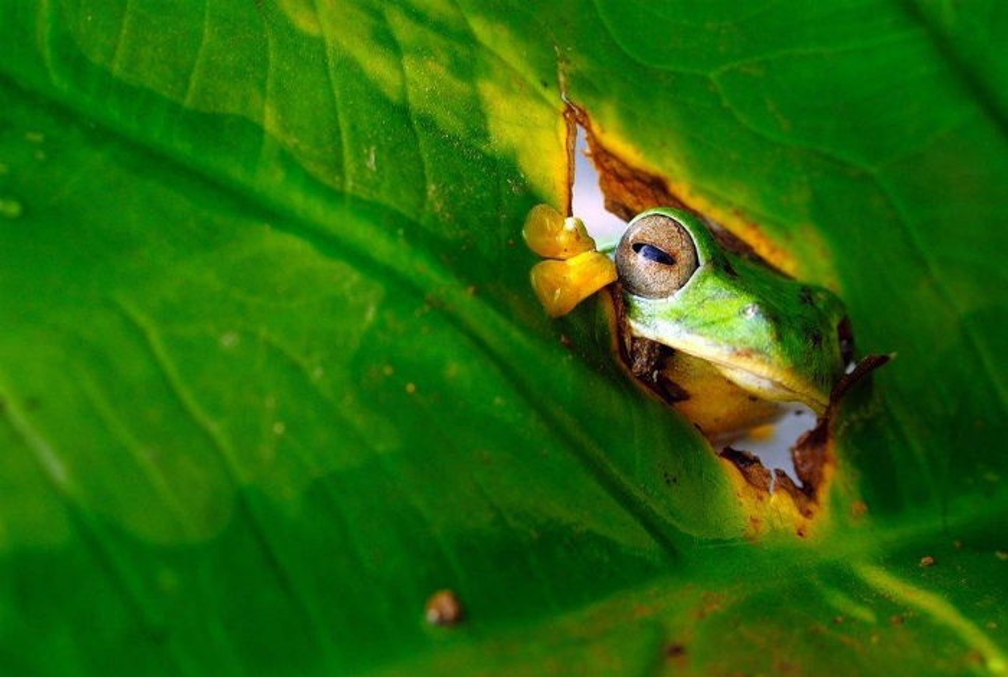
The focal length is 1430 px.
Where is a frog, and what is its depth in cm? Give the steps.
Pixel: (710, 320)
Edge pixels: (529, 222), (840, 389)
Size in the image = √((840 − 529)² + (389 − 222)²) = 353 px
Physical size ≈ 2.8 cm
Distance from the camera = focal length × physical size ÷ size in the image = 1430 × 2.8 ÷ 353 = 11.3 cm
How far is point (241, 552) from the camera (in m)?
0.081
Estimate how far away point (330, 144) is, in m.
0.095
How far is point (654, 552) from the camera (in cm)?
9.6
